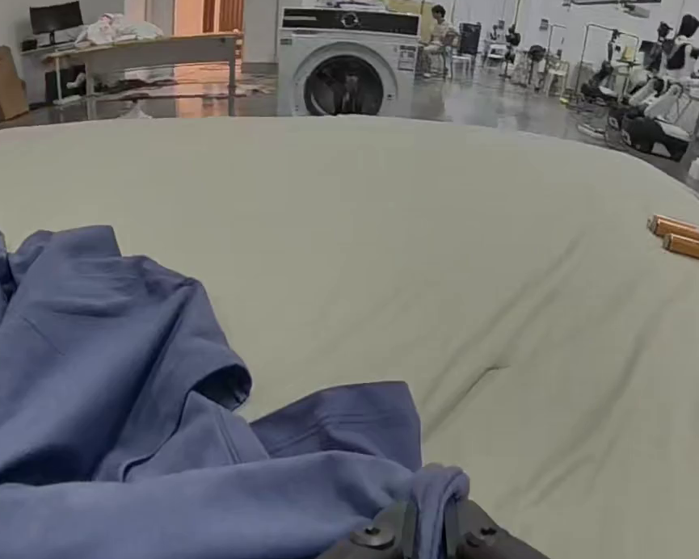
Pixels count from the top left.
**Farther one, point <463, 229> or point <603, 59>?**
point <603, 59>

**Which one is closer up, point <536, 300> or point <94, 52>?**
point <536, 300>

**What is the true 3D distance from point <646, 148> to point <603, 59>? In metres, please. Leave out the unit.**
3.42

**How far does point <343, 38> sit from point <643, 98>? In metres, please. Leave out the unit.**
4.31

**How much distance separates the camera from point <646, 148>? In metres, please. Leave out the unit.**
3.80

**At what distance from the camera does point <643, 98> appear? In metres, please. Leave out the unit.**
4.26

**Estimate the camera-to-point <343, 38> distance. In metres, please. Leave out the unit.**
1.76

